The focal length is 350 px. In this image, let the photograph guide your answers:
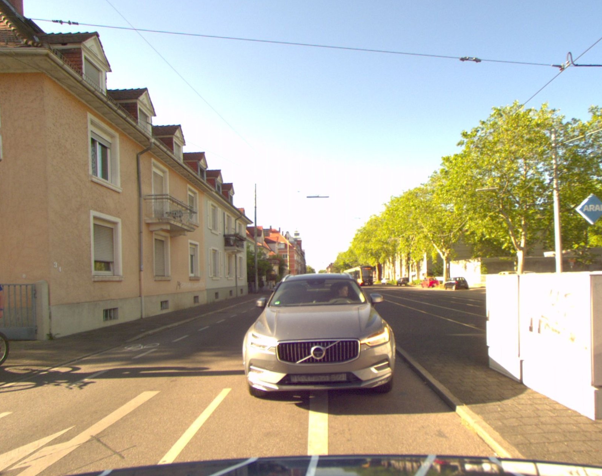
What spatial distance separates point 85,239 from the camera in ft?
36.7

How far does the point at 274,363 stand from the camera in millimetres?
3695

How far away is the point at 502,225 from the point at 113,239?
32930 millimetres

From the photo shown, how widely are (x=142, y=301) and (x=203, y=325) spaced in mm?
2874

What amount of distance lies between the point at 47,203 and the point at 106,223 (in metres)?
2.62

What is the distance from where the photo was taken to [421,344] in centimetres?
756

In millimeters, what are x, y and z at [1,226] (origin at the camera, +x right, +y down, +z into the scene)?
(-7976, -250, 9686)

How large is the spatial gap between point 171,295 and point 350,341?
15.1m

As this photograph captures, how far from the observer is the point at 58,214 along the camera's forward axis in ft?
33.4

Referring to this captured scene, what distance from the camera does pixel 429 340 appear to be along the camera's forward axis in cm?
797

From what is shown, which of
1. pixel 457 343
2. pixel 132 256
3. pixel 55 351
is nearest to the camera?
pixel 457 343

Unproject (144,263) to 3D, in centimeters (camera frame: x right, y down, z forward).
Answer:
(-651, 113, 1471)

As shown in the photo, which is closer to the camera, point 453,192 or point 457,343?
point 457,343

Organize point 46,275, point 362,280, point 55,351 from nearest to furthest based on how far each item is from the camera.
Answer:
1. point 55,351
2. point 46,275
3. point 362,280

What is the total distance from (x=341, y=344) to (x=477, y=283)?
43.4m

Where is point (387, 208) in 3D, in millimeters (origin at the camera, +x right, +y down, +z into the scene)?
(15377, -4918, 61487)

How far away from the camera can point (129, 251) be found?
13631 millimetres

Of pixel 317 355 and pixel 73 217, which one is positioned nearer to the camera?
pixel 317 355

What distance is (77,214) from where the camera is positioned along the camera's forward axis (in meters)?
11.0

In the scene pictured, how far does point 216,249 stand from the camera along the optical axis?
25.0m

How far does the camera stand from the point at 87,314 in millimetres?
10808

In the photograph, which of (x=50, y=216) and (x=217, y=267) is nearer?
(x=50, y=216)

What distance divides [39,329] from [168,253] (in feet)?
26.6
